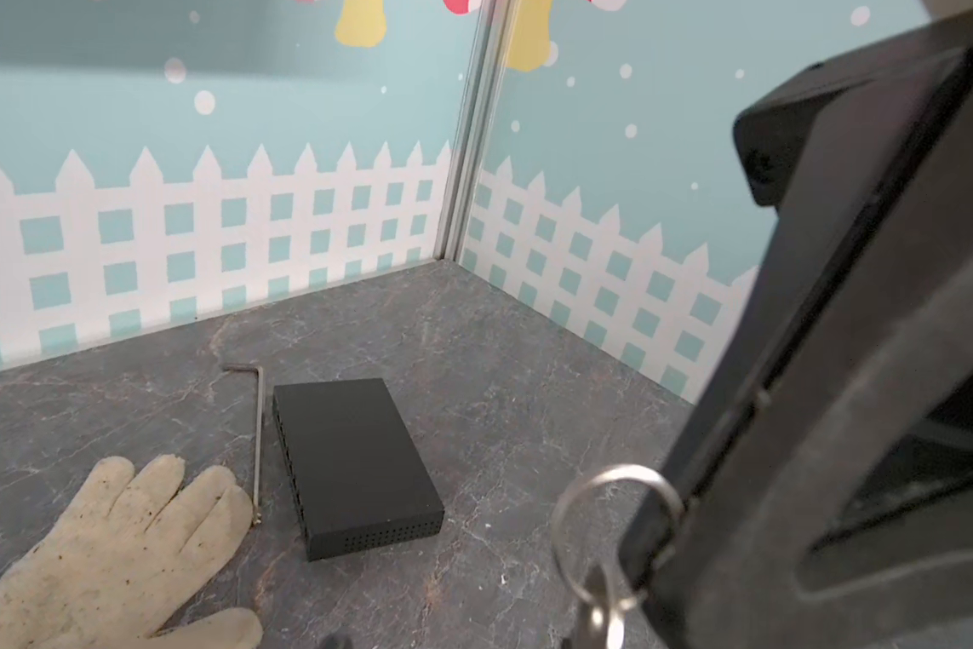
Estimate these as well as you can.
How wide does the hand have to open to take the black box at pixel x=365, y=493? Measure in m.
0.101 meters
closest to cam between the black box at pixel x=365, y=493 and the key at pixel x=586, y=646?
The key
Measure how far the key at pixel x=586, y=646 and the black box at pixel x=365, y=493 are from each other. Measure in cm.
36.6 centimeters
